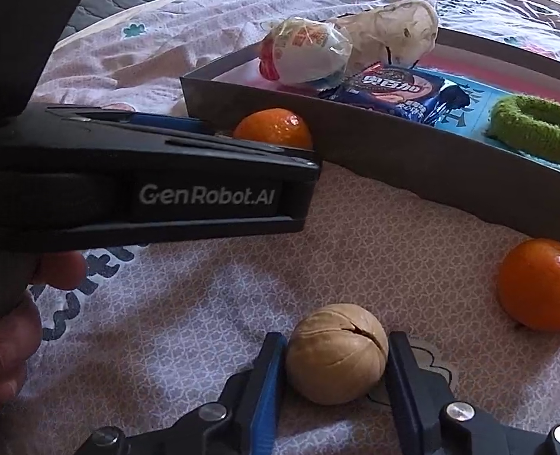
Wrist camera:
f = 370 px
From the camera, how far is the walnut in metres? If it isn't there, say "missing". 0.095 m
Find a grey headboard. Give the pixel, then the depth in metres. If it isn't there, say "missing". missing
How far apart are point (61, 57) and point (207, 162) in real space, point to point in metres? 0.482 m
